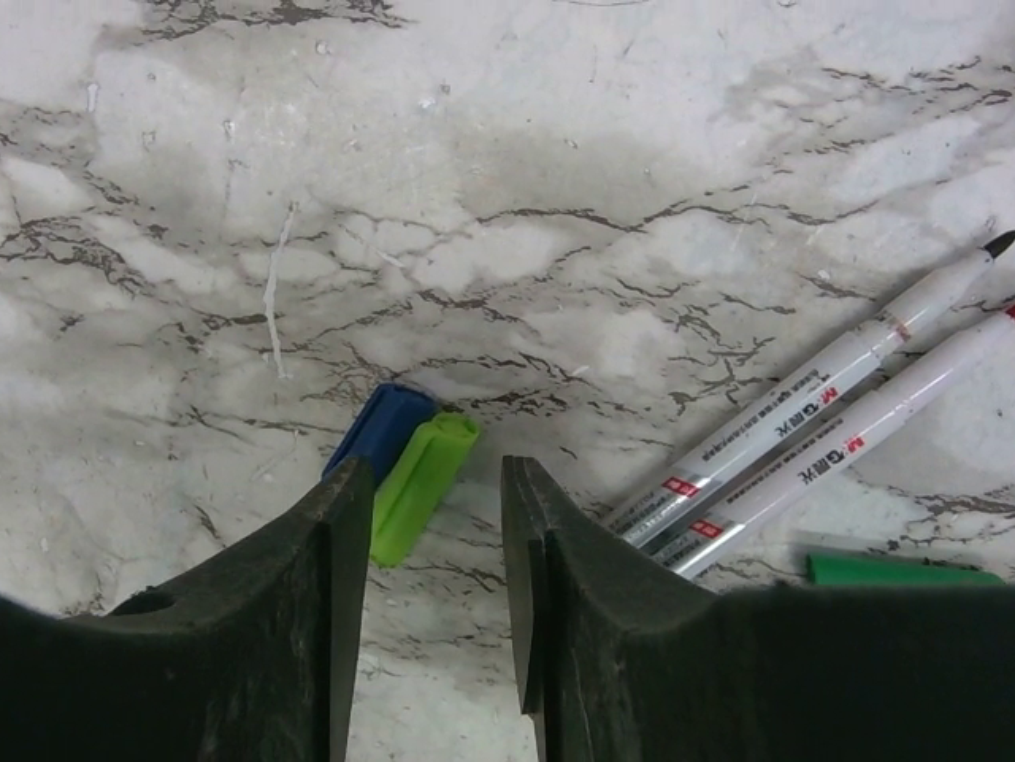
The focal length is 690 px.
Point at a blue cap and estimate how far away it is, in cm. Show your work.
Location: (376, 429)
Edge pixels: (355, 420), (399, 455)
Size in pixels = √((399 - 355)² + (455 - 420)²) = 56 px
Physical size ≈ 1.4 cm
Depth = focal length · physical size / size in pixels = 690 · 1.4 / 56 = 17.2 cm
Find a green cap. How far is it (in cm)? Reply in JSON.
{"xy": [422, 488], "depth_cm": 16.5}
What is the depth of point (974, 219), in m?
0.14
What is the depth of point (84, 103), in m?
0.17
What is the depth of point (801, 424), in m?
0.15
